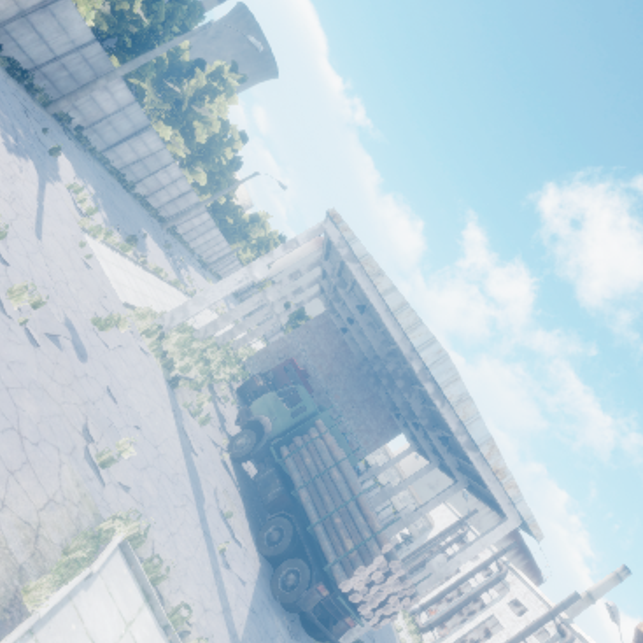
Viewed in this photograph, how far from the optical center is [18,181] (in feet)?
51.0

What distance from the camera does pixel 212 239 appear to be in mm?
60751

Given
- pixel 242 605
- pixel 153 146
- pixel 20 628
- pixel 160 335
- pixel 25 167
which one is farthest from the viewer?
pixel 153 146

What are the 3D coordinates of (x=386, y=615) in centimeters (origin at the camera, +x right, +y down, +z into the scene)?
(195, 869, 1757)

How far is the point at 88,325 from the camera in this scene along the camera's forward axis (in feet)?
47.5

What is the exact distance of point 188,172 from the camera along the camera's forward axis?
49151mm

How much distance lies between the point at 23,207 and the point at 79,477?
8433 millimetres

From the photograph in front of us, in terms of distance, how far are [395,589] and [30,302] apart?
12914mm

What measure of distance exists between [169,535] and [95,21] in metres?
26.9

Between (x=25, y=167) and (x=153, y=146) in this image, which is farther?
(x=153, y=146)

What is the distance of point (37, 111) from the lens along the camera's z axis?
23.4m

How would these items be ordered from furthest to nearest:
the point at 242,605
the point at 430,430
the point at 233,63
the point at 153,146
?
the point at 233,63 → the point at 153,146 → the point at 430,430 → the point at 242,605

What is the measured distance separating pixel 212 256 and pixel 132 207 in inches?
1258

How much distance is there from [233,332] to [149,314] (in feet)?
46.7

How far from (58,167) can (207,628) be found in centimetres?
1750

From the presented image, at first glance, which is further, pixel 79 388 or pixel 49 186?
pixel 49 186

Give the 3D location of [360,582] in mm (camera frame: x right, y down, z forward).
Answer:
(1083, 7181, 16309)

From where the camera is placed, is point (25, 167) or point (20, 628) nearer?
point (20, 628)

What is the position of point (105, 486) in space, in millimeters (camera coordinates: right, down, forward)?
(-3896, 2922, 10487)

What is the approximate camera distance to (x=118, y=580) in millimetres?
9127

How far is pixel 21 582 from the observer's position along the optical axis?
701 centimetres

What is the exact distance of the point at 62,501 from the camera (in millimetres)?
8804

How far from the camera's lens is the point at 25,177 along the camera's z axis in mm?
16364
